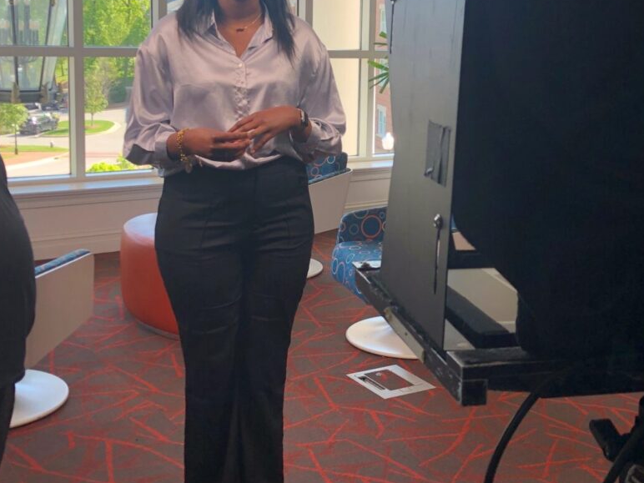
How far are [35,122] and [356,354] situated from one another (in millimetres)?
2596

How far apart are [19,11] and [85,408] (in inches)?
105

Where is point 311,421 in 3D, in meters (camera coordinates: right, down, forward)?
(-0.03, 0.59, 3.06)

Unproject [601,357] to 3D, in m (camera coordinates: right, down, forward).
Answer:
(0.27, 0.11, 0.88)

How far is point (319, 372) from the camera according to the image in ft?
11.4

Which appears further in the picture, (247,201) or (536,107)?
(247,201)

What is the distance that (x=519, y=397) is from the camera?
3.29m

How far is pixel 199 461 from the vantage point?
2.11 m

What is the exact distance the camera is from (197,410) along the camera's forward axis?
81.7 inches

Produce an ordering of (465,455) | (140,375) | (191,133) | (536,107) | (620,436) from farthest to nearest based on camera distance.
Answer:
1. (140,375)
2. (465,455)
3. (191,133)
4. (620,436)
5. (536,107)

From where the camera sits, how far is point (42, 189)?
507cm

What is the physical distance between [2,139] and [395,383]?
286 centimetres

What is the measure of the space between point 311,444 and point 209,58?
137cm

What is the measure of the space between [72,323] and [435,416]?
1204 millimetres

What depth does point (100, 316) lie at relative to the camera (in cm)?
413

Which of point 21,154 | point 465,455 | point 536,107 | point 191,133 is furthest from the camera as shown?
point 21,154

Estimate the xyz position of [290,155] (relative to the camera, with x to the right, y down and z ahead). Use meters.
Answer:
(-0.07, -0.19, 2.05)

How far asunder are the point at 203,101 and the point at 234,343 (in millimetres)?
538

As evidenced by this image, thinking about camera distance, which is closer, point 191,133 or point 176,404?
point 191,133

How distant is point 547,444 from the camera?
2904 mm

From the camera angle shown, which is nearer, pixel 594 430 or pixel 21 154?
pixel 594 430

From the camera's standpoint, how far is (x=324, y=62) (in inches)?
83.9

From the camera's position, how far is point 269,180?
78.8 inches
